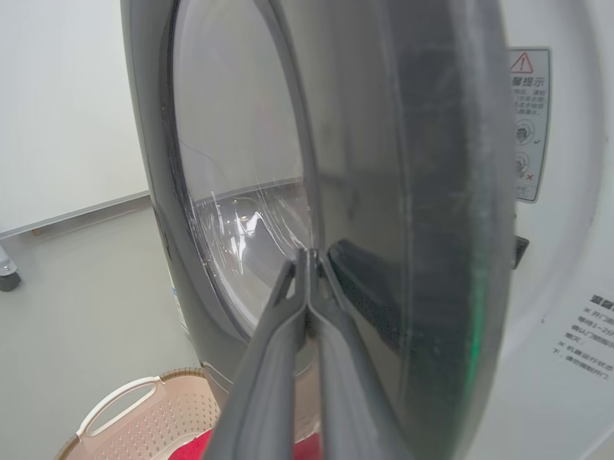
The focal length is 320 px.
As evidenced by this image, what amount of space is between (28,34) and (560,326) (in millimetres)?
989

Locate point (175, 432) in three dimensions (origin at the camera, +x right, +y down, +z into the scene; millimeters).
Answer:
(-184, 285, 426)

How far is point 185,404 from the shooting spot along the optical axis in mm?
421

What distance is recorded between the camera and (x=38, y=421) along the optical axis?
45.3 cm

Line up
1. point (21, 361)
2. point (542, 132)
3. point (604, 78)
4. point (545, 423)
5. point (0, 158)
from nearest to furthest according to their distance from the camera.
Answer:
point (604, 78) → point (542, 132) → point (545, 423) → point (21, 361) → point (0, 158)

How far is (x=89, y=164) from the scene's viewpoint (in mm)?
858

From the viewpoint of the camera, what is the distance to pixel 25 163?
0.74 metres

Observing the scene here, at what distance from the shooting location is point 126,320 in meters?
0.64

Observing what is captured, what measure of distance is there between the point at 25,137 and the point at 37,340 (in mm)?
490

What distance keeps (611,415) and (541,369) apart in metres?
0.03

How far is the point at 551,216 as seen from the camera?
141 millimetres

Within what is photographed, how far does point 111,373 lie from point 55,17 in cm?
77.1

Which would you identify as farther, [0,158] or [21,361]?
[0,158]

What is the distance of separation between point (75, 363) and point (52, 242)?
0.44 m

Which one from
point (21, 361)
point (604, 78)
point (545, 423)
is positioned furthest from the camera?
point (21, 361)

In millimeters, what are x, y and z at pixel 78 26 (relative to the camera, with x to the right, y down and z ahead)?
(-536, -479, 688)

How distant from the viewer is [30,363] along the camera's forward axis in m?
0.53

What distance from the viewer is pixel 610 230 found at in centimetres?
12.3

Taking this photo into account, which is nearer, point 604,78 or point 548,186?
point 604,78

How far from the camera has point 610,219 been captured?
122mm

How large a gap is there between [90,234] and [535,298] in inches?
39.93

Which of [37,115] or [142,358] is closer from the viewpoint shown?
[142,358]

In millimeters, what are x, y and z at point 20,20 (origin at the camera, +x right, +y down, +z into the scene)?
(-609, -447, 605)
